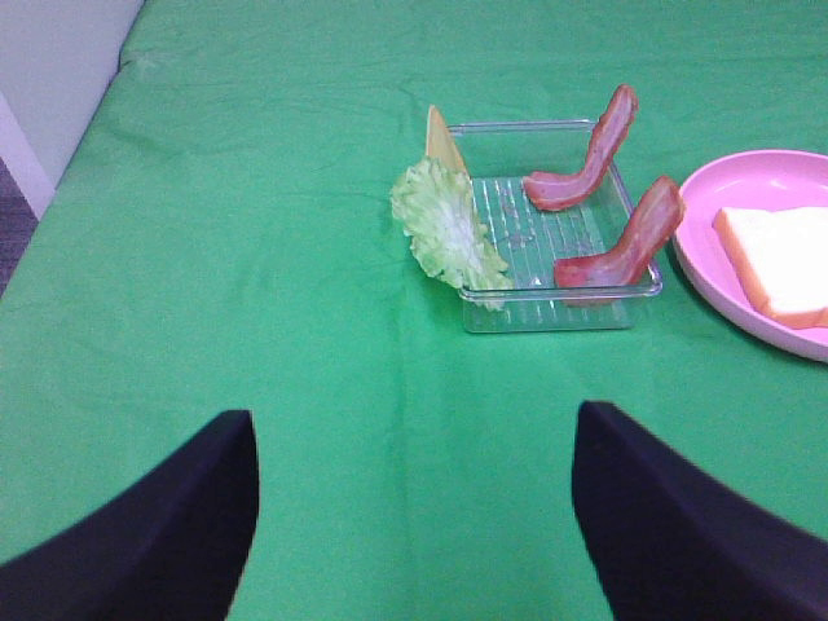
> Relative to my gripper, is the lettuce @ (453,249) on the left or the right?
Right
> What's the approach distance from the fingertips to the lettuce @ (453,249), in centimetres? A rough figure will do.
31 centimetres
